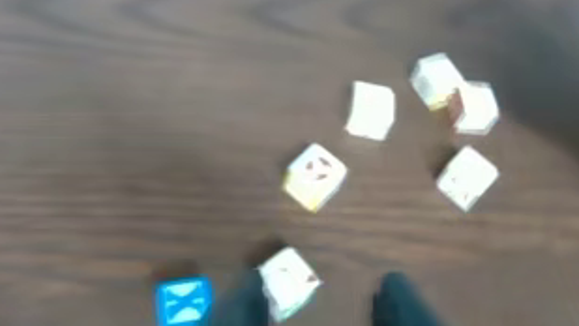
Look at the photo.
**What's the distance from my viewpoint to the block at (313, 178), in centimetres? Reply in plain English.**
The distance between the lens and the block at (313, 178) is 43.1 cm.

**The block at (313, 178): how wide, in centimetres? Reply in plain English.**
The true width of the block at (313, 178) is 4.1 cm.

